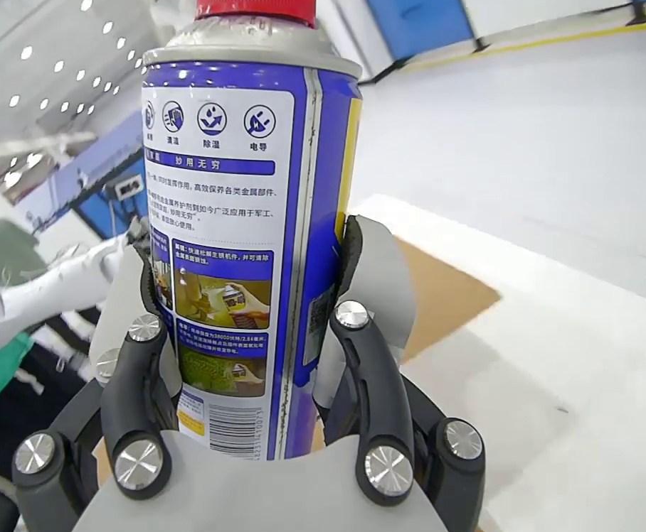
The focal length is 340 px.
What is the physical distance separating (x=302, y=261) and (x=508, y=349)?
0.393m

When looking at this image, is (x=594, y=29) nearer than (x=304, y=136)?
No

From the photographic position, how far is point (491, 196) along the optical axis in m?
1.681

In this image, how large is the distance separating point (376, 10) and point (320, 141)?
4.881 m

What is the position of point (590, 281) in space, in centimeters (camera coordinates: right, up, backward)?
(29.5, -1.9, -41.8)

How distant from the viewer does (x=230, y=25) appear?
77 mm

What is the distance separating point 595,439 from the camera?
0.318 metres

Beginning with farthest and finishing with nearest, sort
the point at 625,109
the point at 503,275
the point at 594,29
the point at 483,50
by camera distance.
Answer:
the point at 483,50 > the point at 594,29 > the point at 625,109 > the point at 503,275

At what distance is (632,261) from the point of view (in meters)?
1.127

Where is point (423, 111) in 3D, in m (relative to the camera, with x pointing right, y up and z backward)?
(0.791, 1.267, -2.875)

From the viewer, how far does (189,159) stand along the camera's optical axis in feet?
0.285

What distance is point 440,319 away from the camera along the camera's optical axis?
285 mm

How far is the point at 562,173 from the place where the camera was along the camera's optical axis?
5.104 feet

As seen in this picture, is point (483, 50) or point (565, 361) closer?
point (565, 361)

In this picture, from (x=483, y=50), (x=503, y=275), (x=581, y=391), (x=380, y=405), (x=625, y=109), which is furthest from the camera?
(x=483, y=50)

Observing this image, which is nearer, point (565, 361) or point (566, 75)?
point (565, 361)

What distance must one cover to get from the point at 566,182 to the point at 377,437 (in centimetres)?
177.6

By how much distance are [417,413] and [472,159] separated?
2.156 meters

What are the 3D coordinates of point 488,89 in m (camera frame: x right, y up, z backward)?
(1.172, 1.263, -2.532)

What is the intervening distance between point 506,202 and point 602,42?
5.159 ft

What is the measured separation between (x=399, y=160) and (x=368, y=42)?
2.577 metres

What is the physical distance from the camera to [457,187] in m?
1.871

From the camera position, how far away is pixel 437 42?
3.639 metres
